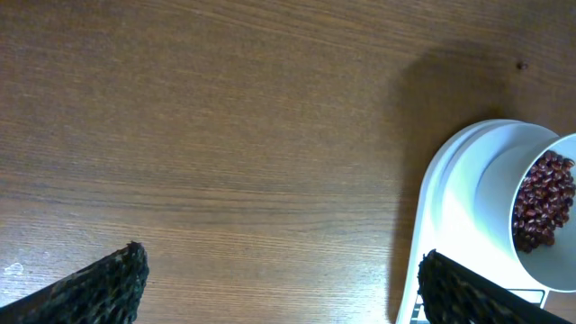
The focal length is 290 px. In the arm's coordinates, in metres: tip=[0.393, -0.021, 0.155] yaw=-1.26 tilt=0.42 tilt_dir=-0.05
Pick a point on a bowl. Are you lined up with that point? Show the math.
Bowl: pixel (549, 264)
Spot straight below the gripper: (258, 188)
Error right in the picture: about 0.241 m
Error up in the picture: about -0.060 m
Picture right, in the arm's axes = (cos(yaw), sin(yaw)) = (cos(-1.26), sin(-1.26)) = (0.306, -0.952)
Picture up, in the arm's axes = (-sin(yaw), cos(yaw)) = (0.952, 0.306)
Move = error right * picture right + error up * picture up = 0.241 * (0.306, -0.952) + (-0.060) * (0.952, 0.306) = (0.017, -0.248) m
New position = tip + move = (0.393, -0.021) + (0.017, -0.248) = (0.410, -0.269) m
Length of the move = sqrt(0.017^2 + (-0.248)^2) = 0.249 m
Lined up (within 0.02 m)? 0.249 >= 0.02, so no
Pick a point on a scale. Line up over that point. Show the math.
Scale: pixel (451, 232)
Spot straight below the gripper: (258, 188)
Error right in the picture: about 0.165 m
Error up in the picture: about -0.036 m
Picture right, in the arm's axes = (cos(yaw), sin(yaw)) = (cos(-1.26), sin(-1.26)) = (0.306, -0.952)
Picture up, in the arm's axes = (-sin(yaw), cos(yaw)) = (0.952, 0.306)
Move = error right * picture right + error up * picture up = 0.165 * (0.306, -0.952) + (-0.036) * (0.952, 0.306) = (0.016, -0.168) m
New position = tip + move = (0.393, -0.021) + (0.016, -0.168) = (0.409, -0.189) m
Length of the move = sqrt(0.016^2 + (-0.168)^2) = 0.169 m
Lined up before moving (within 0.02 m)? 0.169 >= 0.02, so no
